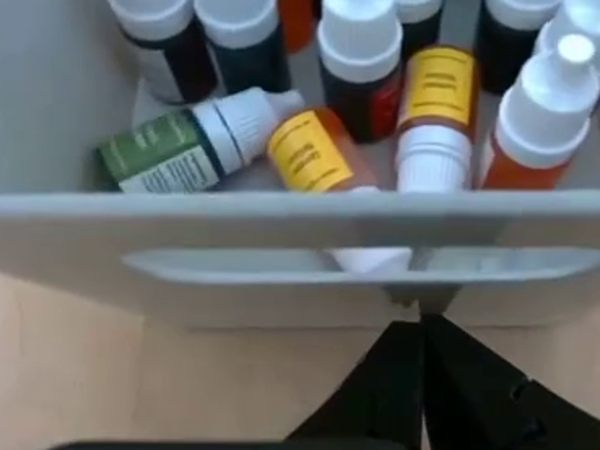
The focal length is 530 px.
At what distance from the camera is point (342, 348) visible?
121 mm

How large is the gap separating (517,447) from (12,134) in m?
0.110

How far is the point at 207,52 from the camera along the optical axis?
14.0 centimetres

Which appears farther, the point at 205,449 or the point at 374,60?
the point at 374,60

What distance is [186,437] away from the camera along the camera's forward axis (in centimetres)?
11.9

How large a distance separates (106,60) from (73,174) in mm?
34

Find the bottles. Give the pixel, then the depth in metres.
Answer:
(366, 46), 0.113 metres

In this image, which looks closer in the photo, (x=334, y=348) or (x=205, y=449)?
(x=205, y=449)

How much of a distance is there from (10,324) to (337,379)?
0.260 ft

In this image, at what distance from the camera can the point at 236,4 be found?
0.120m

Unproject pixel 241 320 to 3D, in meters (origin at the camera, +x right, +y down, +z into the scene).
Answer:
(-0.012, 0.021, 0.117)

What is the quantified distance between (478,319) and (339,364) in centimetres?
3.3

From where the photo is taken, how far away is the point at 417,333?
92mm

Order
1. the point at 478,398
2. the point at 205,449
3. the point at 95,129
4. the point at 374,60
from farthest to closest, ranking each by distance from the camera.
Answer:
the point at 95,129, the point at 374,60, the point at 478,398, the point at 205,449

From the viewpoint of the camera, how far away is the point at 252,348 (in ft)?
0.408

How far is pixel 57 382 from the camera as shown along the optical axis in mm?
127

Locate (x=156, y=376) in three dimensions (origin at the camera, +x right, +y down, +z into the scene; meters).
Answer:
(-0.032, 0.034, 0.124)

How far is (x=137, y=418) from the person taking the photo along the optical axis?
0.121m
